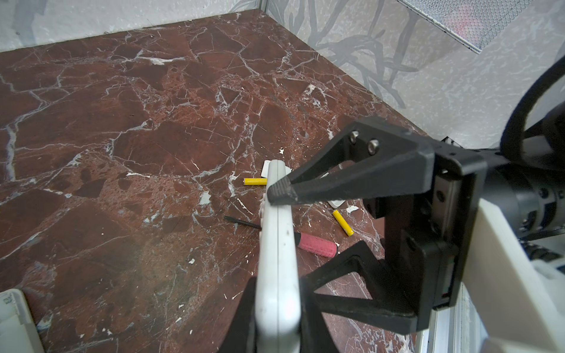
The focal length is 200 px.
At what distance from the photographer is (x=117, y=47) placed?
0.374 meters

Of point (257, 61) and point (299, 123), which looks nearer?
point (299, 123)

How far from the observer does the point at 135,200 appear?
9.88 inches

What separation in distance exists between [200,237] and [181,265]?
0.116 ft

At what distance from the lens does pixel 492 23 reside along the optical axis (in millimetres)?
389

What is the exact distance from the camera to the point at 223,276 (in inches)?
9.41

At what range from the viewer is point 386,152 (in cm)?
9.6

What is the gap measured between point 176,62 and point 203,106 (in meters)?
0.127

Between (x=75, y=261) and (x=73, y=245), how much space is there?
0.64 inches

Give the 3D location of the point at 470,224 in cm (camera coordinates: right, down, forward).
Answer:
(9.7, 2.3, 10.4)

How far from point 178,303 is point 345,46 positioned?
2.386ft

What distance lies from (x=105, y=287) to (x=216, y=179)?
0.533 feet

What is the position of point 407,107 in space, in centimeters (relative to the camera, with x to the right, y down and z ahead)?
(38.9, -20.2, 62.1)

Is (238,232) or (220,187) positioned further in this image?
(220,187)

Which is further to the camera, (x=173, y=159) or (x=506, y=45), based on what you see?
(x=506, y=45)

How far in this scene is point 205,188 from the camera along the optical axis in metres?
0.288

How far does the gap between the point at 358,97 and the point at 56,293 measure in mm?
650

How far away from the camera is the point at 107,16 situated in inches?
15.64

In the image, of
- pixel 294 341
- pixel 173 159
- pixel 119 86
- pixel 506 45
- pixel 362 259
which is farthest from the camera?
pixel 506 45

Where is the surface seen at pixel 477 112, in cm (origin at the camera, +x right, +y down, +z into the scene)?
(52.5, -16.1, 53.9)

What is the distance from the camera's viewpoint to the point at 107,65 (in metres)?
0.344

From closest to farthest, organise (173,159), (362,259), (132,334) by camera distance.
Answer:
(362,259) < (132,334) < (173,159)

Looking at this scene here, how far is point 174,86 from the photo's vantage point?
1.212 ft
